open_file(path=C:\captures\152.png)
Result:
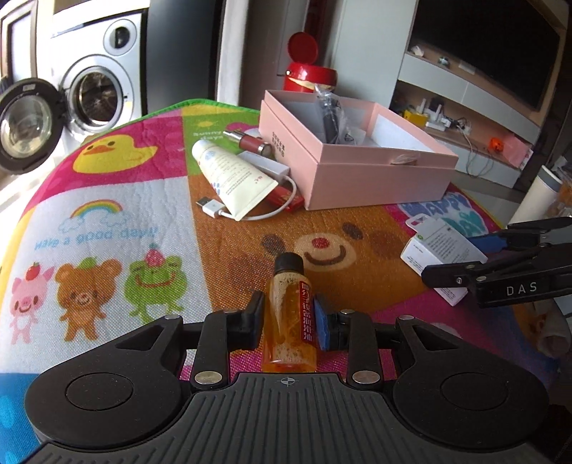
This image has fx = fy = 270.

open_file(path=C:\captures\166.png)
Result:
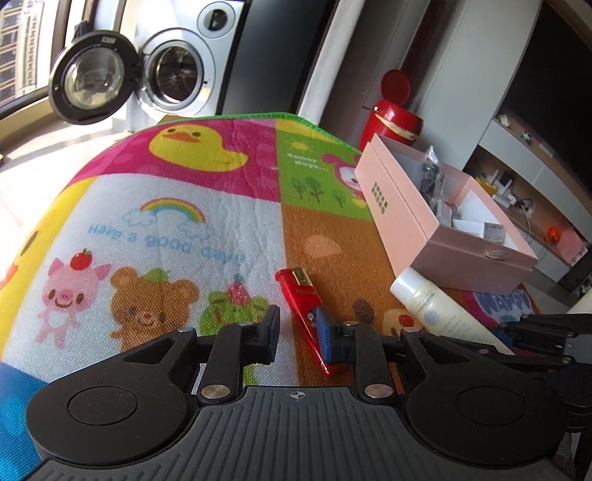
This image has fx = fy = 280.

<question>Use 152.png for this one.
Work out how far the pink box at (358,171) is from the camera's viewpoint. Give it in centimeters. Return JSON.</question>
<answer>{"answer_cm": 23.8}</answer>
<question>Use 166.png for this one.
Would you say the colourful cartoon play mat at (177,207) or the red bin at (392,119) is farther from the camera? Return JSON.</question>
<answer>{"answer": "red bin"}</answer>
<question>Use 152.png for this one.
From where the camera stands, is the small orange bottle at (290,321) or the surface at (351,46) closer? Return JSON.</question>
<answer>{"answer": "small orange bottle at (290,321)"}</answer>
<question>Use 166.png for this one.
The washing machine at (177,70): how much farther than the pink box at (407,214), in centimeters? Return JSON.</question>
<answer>{"answer_cm": 93.5}</answer>
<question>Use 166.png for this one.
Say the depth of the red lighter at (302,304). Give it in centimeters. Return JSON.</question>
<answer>{"answer_cm": 17.9}</answer>
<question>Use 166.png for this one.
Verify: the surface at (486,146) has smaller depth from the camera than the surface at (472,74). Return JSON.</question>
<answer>{"answer": false}</answer>
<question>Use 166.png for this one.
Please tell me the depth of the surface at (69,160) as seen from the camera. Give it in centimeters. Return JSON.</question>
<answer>{"answer_cm": 102.3}</answer>
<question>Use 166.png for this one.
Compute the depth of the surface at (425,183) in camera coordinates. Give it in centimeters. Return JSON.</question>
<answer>{"answer_cm": 33.7}</answer>
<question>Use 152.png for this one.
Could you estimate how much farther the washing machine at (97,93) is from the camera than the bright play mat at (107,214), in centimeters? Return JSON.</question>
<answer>{"answer_cm": 83.9}</answer>
